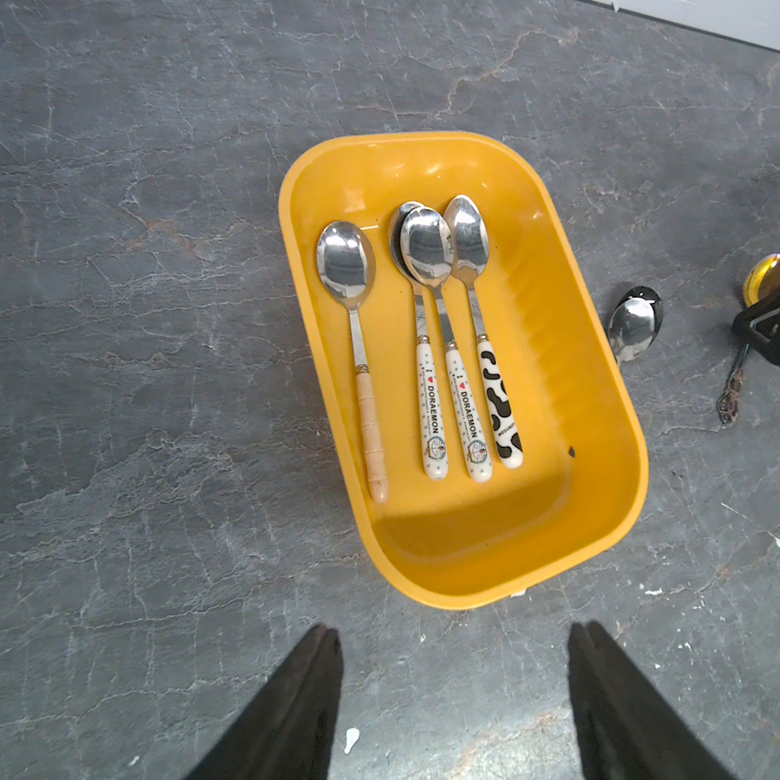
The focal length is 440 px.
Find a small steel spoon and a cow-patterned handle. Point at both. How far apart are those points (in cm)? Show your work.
Small steel spoon: pixel (464, 218), depth: about 30.4 cm
Cow-patterned handle: pixel (489, 369), depth: about 29.4 cm
Gap across the image: about 10.1 cm
Depth gap = 30.4 - 29.4 = 1.0 cm
Total distance = sqrt(gap across the image^2 + depth gap^2) = sqrt(10.1^2 + 1.0^2) = 10.1 cm
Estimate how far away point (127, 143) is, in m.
0.282
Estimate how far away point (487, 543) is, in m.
0.270
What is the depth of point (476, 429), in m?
0.278
